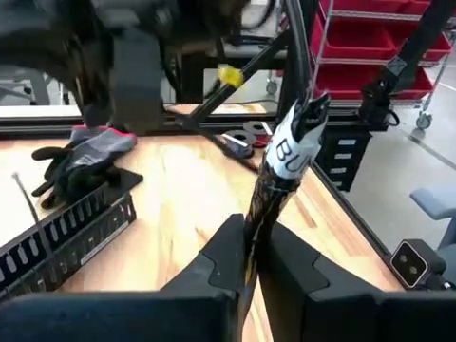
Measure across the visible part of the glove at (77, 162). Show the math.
Real size: about 18.7 cm
Endpoints: (44, 178), (135, 136)
Apparent size = sqrt((135 - 44)^2 + (178 - 136)^2) = 100 px
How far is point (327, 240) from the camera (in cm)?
44.6
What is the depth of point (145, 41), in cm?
21.6
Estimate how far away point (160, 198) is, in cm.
50.3
